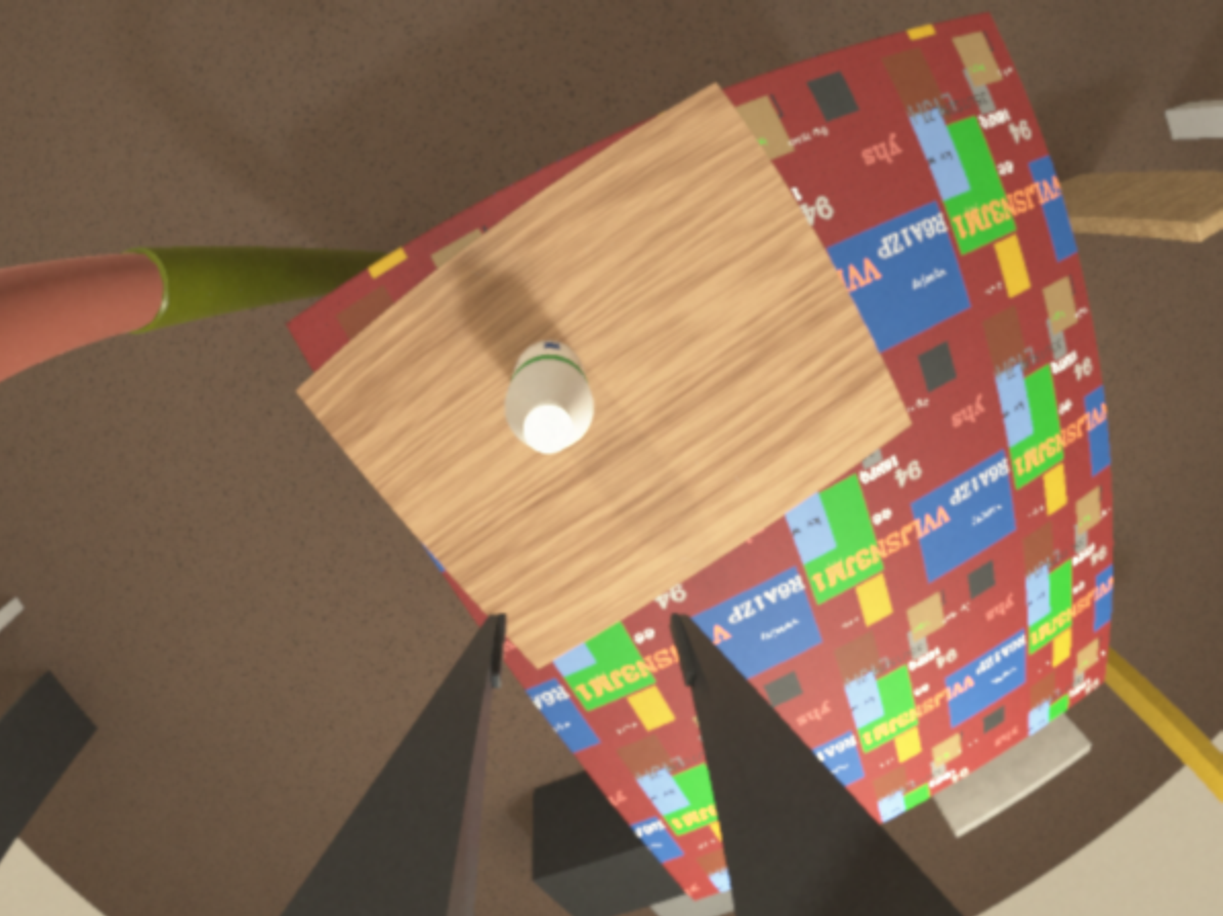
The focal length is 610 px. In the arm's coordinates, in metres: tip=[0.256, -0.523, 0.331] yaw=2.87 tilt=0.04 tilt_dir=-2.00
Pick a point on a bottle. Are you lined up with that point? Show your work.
Bottle: at (547, 388)
Where the gripper would land: (566, 405)
Error right in the image: about -0.012 m
Error up in the image: about 0.009 m
Image right, in the arm's axes = (cos(yaw), sin(yaw)) = (cos(2.87), sin(2.87)) = (-0.963, 0.268)
Image up, in the arm's axes = (-sin(yaw), cos(yaw)) = (-0.268, -0.963)
Move = error right * image right + error up * image up = -0.012 * (-0.963, 0.268) + 0.009 * (-0.268, -0.963) = (0.009, -0.012) m
Target = tip + move = (0.256, -0.523) + (0.009, -0.012) = (0.265, -0.535) m
Distance to move = sqrt(0.009^2 + (-0.012)^2) = 0.015 m
Lined up (within 0.02 m)? 0.015 < 0.02, so yes
